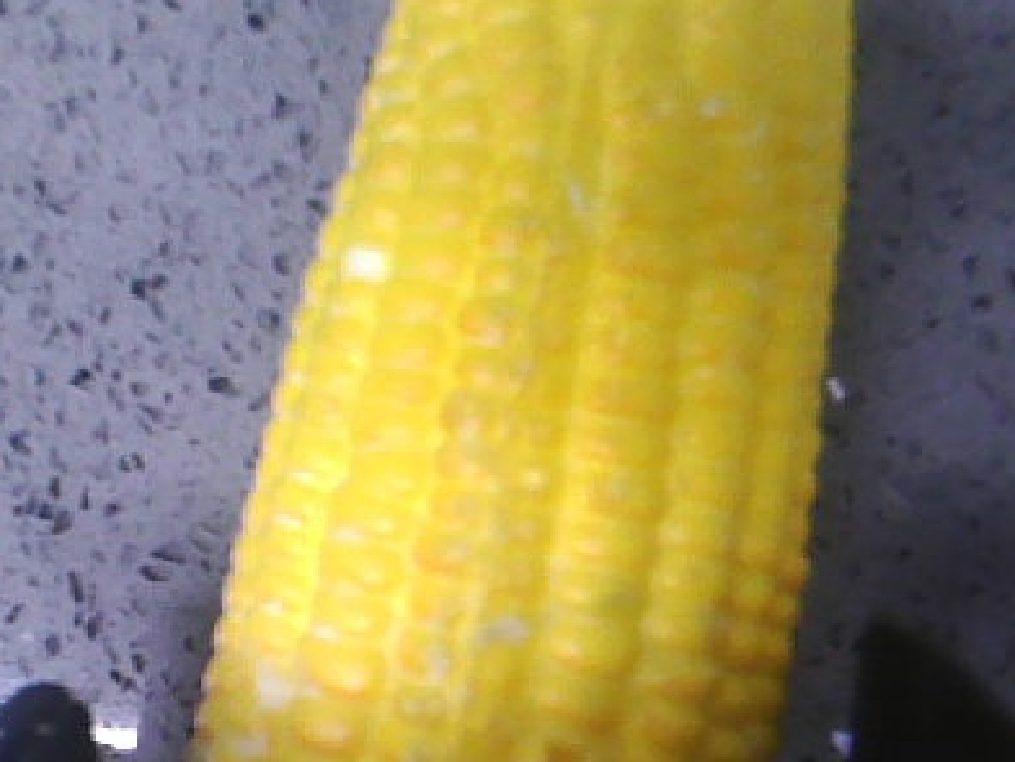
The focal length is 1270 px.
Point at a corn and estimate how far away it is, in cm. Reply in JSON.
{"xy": [486, 716], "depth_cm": 9.8}
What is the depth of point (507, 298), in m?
0.101
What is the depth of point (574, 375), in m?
0.101
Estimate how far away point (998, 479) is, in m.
0.144
